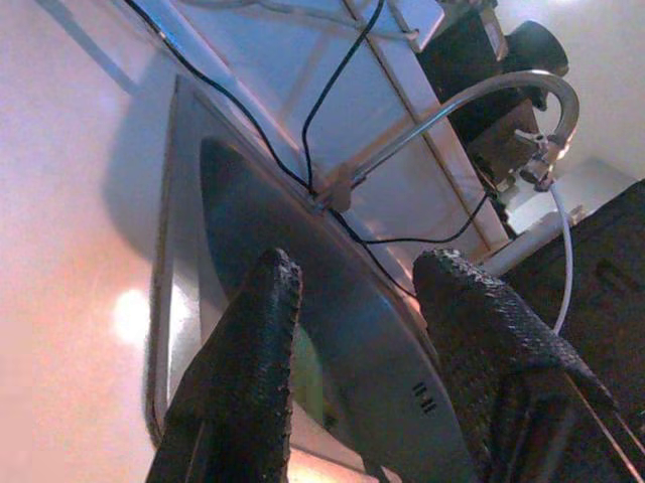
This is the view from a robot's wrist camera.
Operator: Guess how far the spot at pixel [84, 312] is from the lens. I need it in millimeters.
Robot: 133 mm
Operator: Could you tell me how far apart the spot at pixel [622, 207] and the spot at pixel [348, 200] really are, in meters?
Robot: 0.429 m
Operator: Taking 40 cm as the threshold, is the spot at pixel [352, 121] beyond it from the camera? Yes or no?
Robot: yes
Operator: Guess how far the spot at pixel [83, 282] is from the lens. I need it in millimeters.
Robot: 141 mm
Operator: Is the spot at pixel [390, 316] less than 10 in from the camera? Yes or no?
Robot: no
